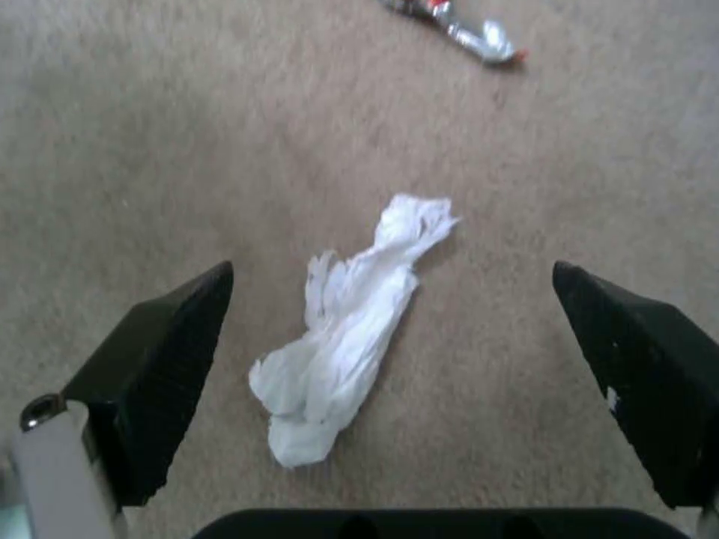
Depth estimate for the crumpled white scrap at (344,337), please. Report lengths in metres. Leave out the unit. 0.161
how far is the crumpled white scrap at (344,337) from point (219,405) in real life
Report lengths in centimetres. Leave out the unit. 6.6
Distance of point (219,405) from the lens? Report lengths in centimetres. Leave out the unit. 17.1
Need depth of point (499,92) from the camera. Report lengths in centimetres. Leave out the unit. 22.2
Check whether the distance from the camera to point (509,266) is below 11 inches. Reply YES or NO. YES
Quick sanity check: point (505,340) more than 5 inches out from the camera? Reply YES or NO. YES
